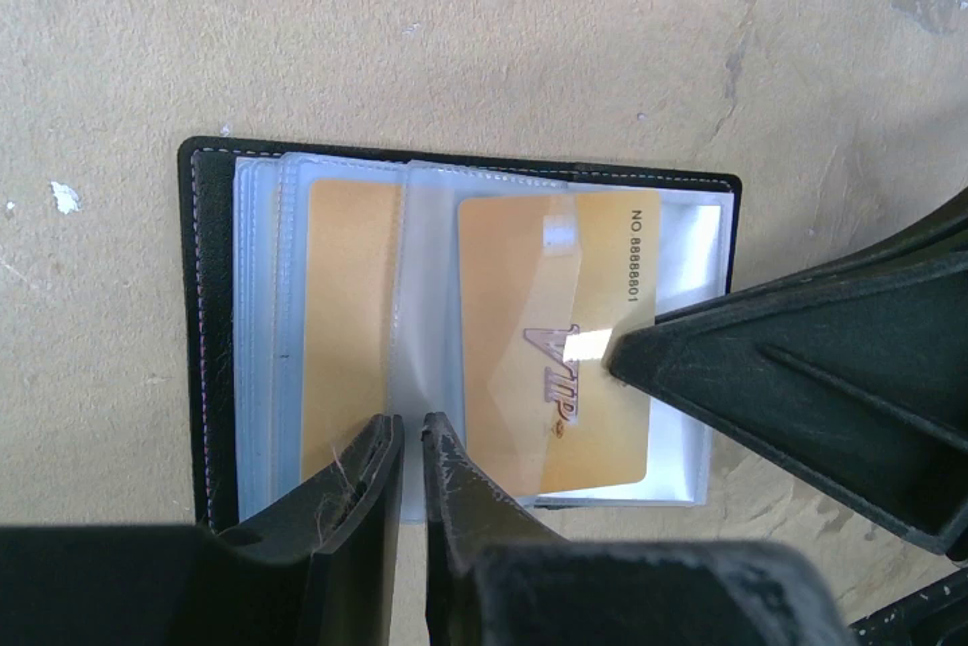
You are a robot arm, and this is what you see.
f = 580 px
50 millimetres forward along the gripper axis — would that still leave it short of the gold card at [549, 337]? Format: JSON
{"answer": false}
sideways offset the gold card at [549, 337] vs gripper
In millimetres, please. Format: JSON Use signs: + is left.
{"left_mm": -37}
